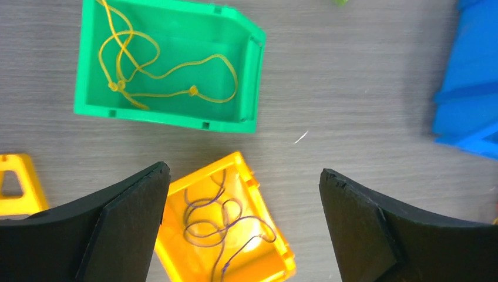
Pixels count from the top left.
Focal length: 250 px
**Question:** Please estimate the fingertips' distance from the yellow triangular block.
**Answer:** Around 30.0 cm, I'd say.

**Question:** The small knot @ 192,91 is on the left or the right of the end effector?
**Answer:** Left!

**Question:** For the yellow bin @ 222,243, what's the left/right correction for the gripper?
**Answer:** For the yellow bin @ 222,243: 3.2 cm to the left.

